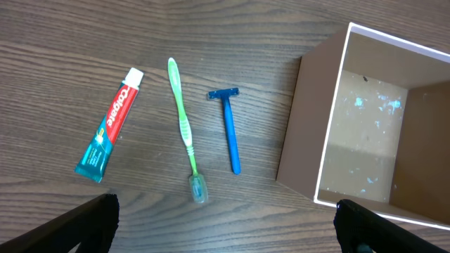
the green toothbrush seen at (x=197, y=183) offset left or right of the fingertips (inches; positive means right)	-1.3
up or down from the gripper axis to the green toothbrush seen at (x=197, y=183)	down
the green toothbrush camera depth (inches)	11.0
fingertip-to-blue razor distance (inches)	8.5
